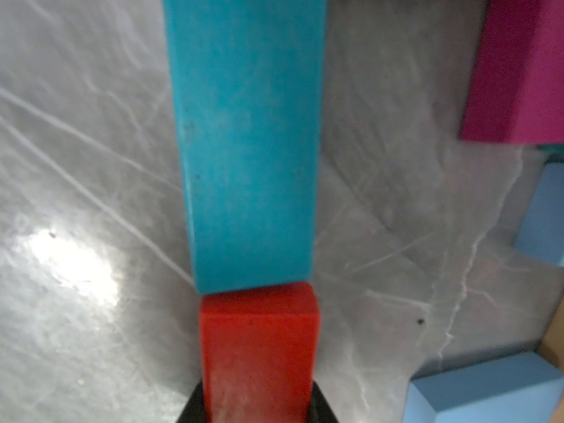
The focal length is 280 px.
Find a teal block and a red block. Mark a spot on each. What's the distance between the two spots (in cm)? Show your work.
Teal block: at (246, 138), depth ≈ 5.6 cm
Red block: at (258, 352), depth ≈ 7.0 cm
Gap across the image ≈ 4.6 cm
Depth gap = 7.0 − 5.6 = 1.4 cm
Distance = √(gap across the image² + depth gap²) = √(4.6² + 1.4²) = 4.8 cm
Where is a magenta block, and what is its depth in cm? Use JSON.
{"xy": [546, 66], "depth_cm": 6.2}
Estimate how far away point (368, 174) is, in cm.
7.8
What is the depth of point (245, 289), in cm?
7.1
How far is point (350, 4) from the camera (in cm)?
6.3
